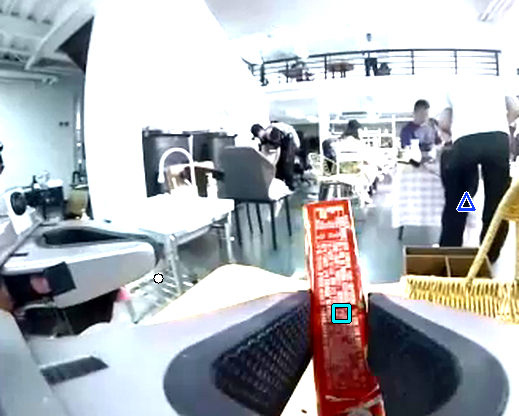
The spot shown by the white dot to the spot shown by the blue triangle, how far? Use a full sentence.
The Euclidean distance from the spot shown by the white dot to the spot shown by the blue triangle measures 7.7 ft.

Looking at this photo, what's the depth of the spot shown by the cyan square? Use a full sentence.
The z-distance from the camera to the spot shown by the cyan square is 0.3 ft.

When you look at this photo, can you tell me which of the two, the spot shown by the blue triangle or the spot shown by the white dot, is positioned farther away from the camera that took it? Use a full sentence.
Between the spot shown by the blue triangle and the spot shown by the white dot, the object deeper in the scene is the spot shown by the white dot.

